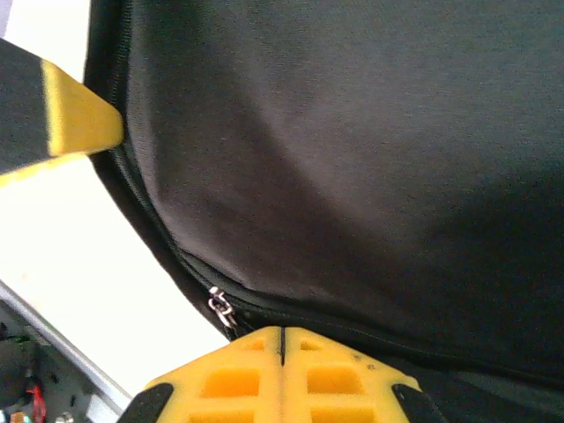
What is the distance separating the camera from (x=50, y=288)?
353 mm

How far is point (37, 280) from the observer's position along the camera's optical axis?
36.7 cm

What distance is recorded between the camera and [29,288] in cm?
37.4

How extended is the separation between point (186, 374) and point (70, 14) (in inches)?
18.46

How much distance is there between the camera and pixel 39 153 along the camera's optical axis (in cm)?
12.0

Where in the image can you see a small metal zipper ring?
[218,307]

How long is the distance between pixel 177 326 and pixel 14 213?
0.294 m

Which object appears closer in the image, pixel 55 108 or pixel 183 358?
pixel 55 108

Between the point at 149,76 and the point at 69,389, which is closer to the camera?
the point at 149,76

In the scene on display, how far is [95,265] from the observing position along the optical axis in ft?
1.047

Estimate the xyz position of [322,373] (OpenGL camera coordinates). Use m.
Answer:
(0.008, -0.033, -0.071)

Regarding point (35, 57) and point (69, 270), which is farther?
point (69, 270)

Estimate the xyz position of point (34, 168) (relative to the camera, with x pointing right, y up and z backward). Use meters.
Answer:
(-0.089, 0.017, -0.123)

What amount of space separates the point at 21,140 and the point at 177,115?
6.5 cm

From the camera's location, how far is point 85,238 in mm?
331

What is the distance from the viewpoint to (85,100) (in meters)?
0.136

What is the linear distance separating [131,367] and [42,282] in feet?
0.529

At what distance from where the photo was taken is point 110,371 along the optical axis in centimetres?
29.4
